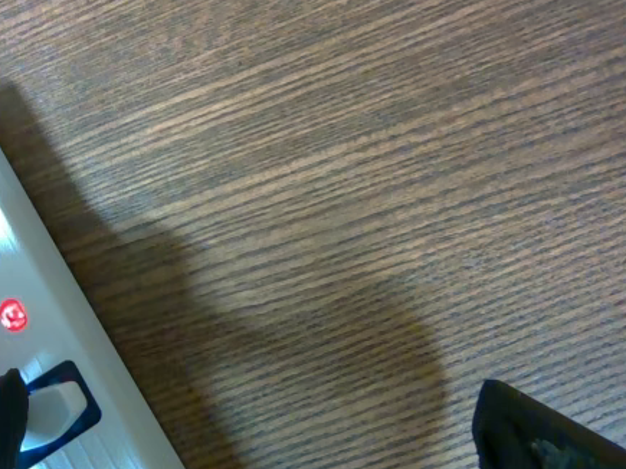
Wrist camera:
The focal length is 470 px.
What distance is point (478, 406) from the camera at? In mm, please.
100
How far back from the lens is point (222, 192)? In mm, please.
120
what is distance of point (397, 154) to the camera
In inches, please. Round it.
5
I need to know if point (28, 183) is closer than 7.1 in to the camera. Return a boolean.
true
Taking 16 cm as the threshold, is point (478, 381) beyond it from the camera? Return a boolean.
false
